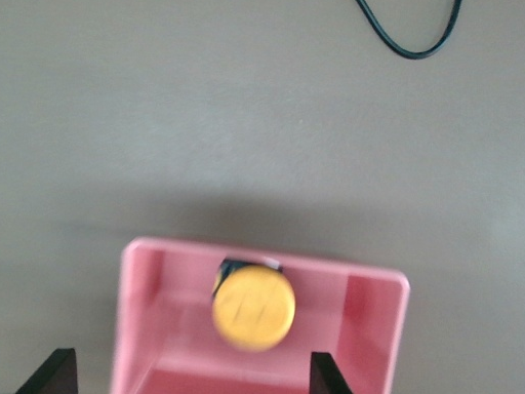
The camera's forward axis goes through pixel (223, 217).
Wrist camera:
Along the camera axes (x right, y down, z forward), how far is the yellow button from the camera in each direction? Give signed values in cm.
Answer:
(1.6, 4.2, 19.7)
